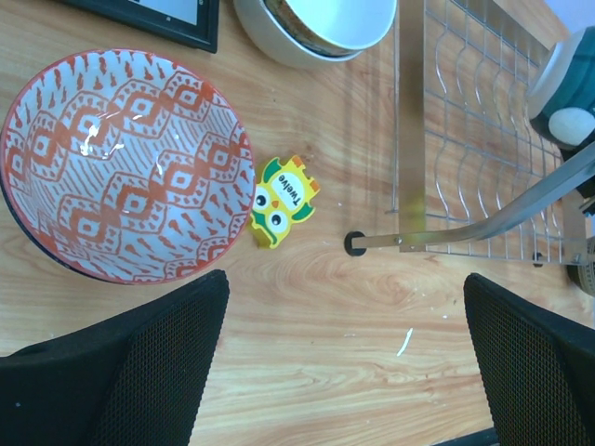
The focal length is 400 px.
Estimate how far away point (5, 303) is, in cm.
21.3
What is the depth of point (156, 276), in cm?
20.2
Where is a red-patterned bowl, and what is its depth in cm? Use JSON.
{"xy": [125, 160], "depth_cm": 23.4}
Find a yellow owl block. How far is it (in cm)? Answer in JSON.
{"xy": [287, 190], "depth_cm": 31.4}
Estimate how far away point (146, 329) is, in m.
0.089
